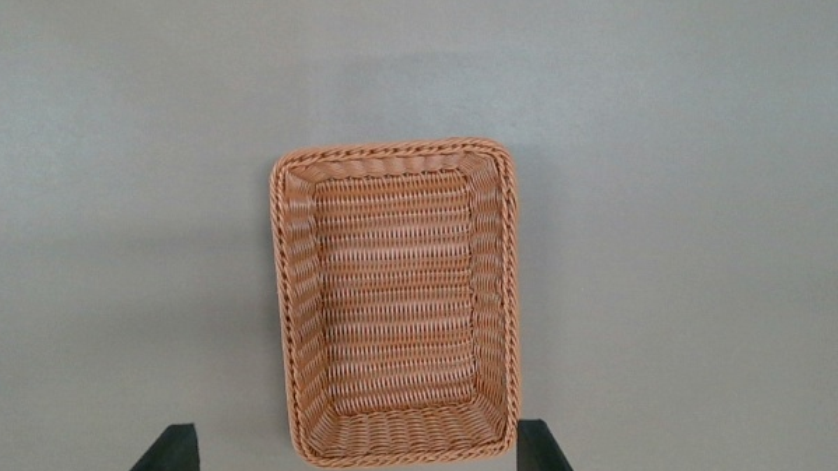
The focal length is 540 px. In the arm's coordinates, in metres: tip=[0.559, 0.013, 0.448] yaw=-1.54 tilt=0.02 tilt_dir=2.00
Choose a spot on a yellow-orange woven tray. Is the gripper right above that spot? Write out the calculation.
Yellow-orange woven tray: pixel (395, 232)
Where the gripper would land: (386, 239)
Offset right in the image ≈ 0.010 m
Offset up in the image ≈ 0.008 m
Image right, in the arm's axes = (cos(yaw), sin(yaw)) = (cos(-1.54), sin(-1.54)) = (0.031, -1.000)
Image up, in the arm's axes = (-sin(yaw), cos(yaw)) = (1.000, 0.031)
Move = offset right × image right + offset up × image up = 0.010 × (0.031, -1.000) + 0.008 × (1.000, 0.031) = (0.008, -0.010) m
Goal = tip + move = (0.559, 0.013) + (0.008, -0.010) = (0.567, 0.003) m
Length of the move = √(0.008² + (-0.010)²) = 0.013 m
Lined up (within 0.02 m)? 0.013 < 0.02, so yes
